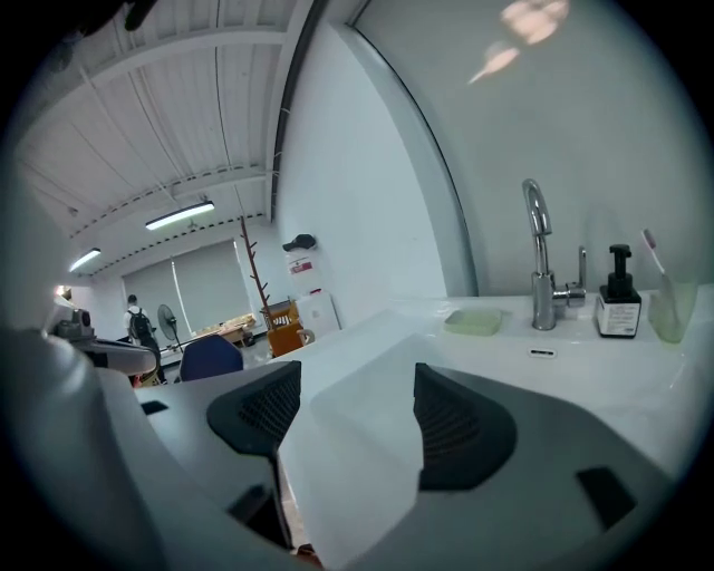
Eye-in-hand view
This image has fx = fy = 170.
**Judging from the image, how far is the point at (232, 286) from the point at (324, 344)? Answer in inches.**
167.2 inches

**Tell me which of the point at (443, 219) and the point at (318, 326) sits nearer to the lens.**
The point at (443, 219)

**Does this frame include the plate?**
No

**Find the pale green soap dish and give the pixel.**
(474, 322)

